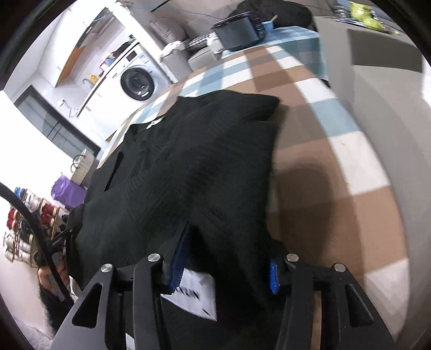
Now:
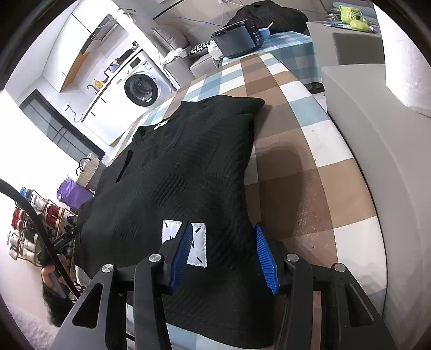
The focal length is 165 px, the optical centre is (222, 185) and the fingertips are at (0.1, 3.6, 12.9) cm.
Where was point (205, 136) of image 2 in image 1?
[208, 142]
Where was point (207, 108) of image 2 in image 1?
[208, 106]
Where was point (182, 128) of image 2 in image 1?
[179, 129]
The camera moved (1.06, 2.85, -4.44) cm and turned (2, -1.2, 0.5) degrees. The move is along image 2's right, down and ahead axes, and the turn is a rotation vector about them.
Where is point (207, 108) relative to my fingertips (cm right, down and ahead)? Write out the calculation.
In image 1: (208, 106)
Lens distortion: small
With the camera's turn undone = (208, 106) rotated by (-2, 1.2, -0.5) degrees = (211, 113)
Disparity in y = 113 - 108 = 5 px, too small to triangulate
Estimated depth ≈ 26.6 cm
Right of the camera ≈ -2.7 cm
Down from the camera ≈ -13.4 cm
Offset = (right, down, depth) - fingertips = (-2.7, -13.4, 26.6) - (0.1, 3.6, 12.9) = (-2.8, -17.0, 13.7) cm
Between the fingers? no
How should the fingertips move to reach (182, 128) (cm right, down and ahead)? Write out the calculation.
In image 1: (179, 129)
Lens distortion: small
With the camera's turn undone = (179, 129) rotated by (-2, 1.2, -0.5) degrees = (183, 136)
Disparity in y = 136 - 128 = 8 px, too small to triangulate
Estimated depth ≈ 29.0 cm
Right of the camera ≈ -7.4 cm
Down from the camera ≈ -10.7 cm
Offset = (right, down, depth) - fingertips = (-7.4, -10.7, 29.0) - (0.1, 3.6, 12.9) = (-7.5, -14.3, 16.1) cm
Between the fingers? no
